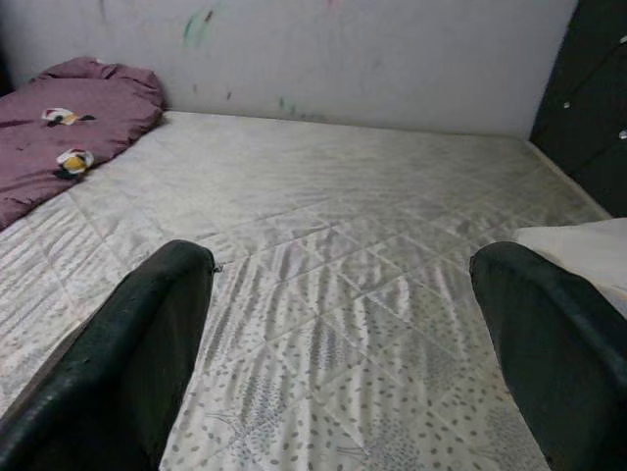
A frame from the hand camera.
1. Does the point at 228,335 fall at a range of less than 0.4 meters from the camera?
No
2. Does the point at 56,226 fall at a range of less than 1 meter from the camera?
Yes
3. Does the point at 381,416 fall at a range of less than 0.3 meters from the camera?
No
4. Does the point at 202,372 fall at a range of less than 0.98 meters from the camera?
Yes
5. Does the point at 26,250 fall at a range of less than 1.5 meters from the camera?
Yes
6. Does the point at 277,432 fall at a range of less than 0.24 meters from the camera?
No
